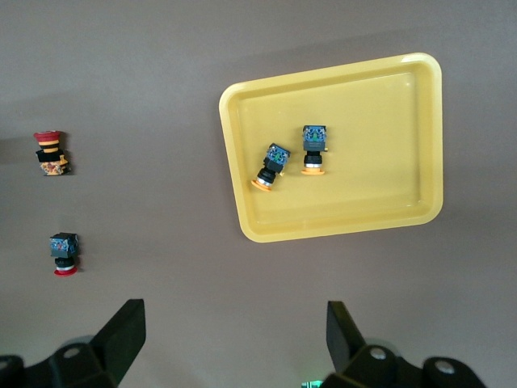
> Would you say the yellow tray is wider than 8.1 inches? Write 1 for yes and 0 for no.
1
